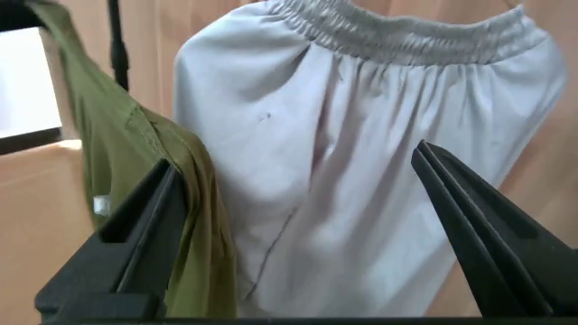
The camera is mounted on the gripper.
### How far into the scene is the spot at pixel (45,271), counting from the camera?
approximately 96.6 centimeters

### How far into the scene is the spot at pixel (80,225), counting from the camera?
approximately 113.2 centimeters

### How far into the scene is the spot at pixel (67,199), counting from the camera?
approximately 122.7 centimeters

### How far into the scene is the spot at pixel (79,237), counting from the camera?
approximately 108.8 centimeters

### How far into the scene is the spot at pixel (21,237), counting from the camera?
approximately 105.5 centimeters

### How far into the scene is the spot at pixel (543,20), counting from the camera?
approximately 42.3 centimeters

